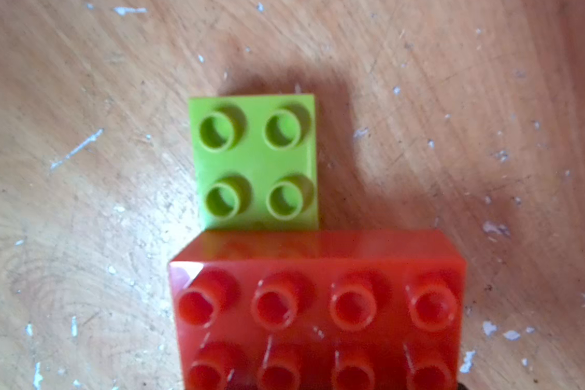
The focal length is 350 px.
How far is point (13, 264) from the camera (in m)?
0.12
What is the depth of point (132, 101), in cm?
10.5
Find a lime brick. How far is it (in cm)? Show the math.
Location: (251, 134)
Opposite edges: (195, 164), (315, 161)
Size in pixels = sqrt((315 - 195)^2 + (164 - 161)^2) = 120 px
Actual size ≈ 3.0 cm
Distance = focal length * actual size / size in pixels = 350 * 3.0 / 120 = 8.8 cm
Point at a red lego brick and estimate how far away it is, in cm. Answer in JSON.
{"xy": [306, 311], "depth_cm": 7.3}
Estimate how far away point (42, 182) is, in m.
0.11
